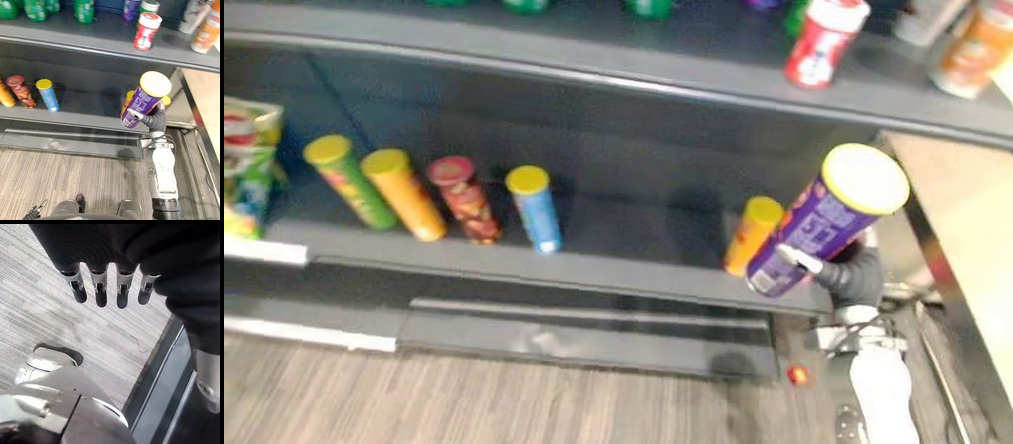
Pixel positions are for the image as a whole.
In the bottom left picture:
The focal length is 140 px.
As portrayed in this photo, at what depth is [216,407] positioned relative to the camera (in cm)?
8.3

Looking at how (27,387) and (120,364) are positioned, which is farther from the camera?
(120,364)

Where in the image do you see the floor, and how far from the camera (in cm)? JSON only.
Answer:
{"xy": [21, 306], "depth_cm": 51.5}

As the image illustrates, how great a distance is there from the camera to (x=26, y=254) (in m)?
0.52

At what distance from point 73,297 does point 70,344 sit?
0.597 feet

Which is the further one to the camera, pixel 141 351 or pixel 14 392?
pixel 141 351

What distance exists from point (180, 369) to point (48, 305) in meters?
0.56

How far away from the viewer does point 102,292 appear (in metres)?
0.17

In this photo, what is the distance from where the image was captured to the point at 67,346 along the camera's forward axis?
0.55 m

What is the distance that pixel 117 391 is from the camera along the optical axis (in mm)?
600

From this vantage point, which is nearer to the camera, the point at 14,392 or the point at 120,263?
the point at 120,263

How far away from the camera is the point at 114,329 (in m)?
0.59

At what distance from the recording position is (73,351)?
55.6 cm

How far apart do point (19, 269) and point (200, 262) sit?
61.1 centimetres

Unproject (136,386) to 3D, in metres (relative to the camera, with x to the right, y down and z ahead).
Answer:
(0.122, 0.237, 0.619)

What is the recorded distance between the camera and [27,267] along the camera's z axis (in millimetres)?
518

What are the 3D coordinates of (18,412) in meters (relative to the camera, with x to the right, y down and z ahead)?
(-0.078, 0.067, 0.121)

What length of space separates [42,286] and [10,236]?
189 millimetres
